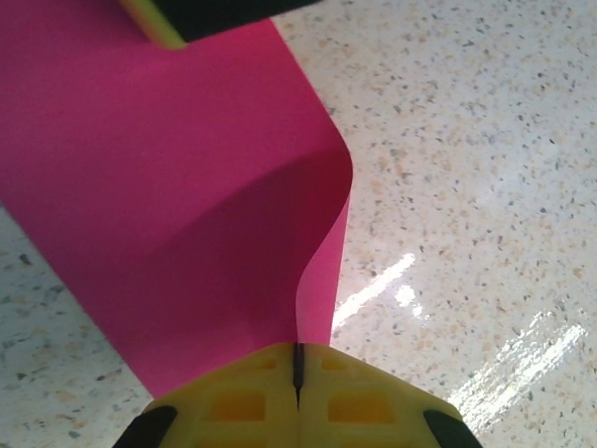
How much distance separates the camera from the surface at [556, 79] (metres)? Around 0.167 metres.
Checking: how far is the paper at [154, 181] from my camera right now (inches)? Around 4.6 inches.
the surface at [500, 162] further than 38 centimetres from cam No.
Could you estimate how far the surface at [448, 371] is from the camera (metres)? Around 0.155 metres.
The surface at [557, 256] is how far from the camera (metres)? Around 0.171 metres.
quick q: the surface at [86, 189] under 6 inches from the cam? Yes.
